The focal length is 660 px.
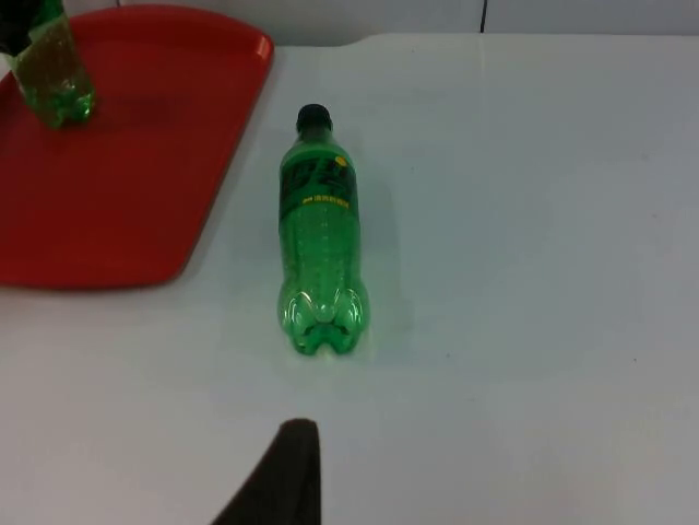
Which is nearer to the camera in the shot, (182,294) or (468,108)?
(182,294)

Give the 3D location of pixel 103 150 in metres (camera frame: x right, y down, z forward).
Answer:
(-0.222, -0.119, 0.609)

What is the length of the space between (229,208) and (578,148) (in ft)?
1.029

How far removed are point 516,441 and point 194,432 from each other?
203 mm

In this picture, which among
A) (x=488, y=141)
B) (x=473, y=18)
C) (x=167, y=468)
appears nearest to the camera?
(x=167, y=468)

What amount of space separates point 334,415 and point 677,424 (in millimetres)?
216

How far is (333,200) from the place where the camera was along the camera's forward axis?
48.3 cm

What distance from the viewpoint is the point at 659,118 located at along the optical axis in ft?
2.049

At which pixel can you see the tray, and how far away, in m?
(142,186), 0.576 m

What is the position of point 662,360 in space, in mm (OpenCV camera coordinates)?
(212, 53, 454)

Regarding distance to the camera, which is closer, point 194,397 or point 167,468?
point 167,468

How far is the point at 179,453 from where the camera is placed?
0.418m

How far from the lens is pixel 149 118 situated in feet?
2.093

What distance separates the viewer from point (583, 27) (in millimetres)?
713

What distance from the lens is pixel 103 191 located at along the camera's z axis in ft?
1.879

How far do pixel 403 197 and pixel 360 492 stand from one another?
0.261 m

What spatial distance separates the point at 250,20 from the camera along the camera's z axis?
732 millimetres

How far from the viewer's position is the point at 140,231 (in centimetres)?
54.0
